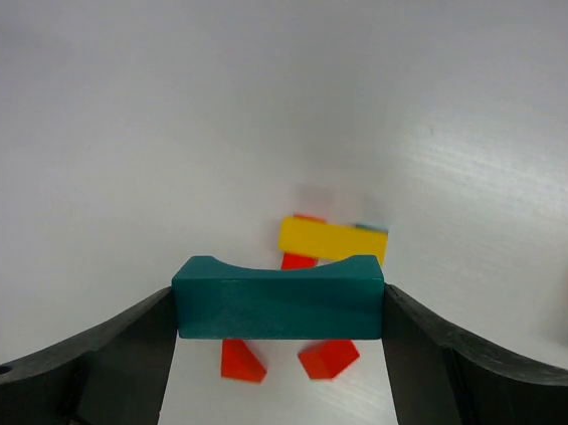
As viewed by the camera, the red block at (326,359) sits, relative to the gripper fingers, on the right.
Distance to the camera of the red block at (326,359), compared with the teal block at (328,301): farther.
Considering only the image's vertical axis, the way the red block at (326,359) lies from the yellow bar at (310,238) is down.
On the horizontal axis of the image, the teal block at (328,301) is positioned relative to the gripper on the right.
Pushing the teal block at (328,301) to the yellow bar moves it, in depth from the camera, farther
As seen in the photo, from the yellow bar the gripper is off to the left.
